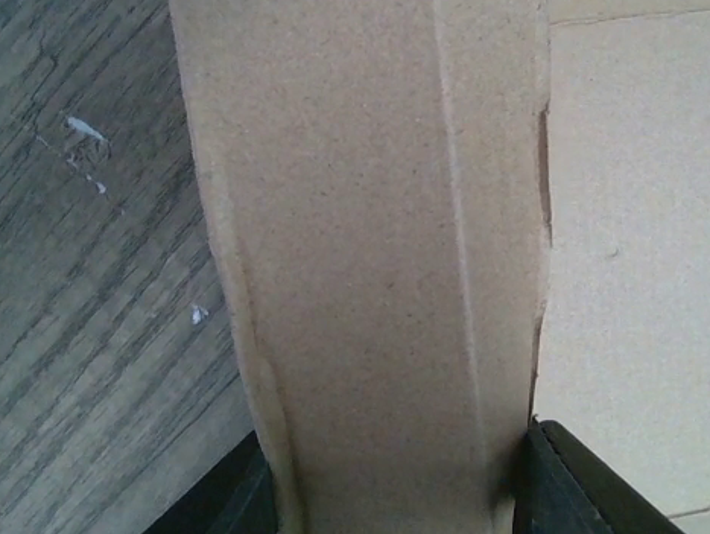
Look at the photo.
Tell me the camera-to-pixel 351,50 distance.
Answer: 68 mm
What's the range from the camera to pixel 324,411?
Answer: 81 mm
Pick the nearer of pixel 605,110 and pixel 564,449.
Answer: pixel 564,449
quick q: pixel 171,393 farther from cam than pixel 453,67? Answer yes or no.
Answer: yes
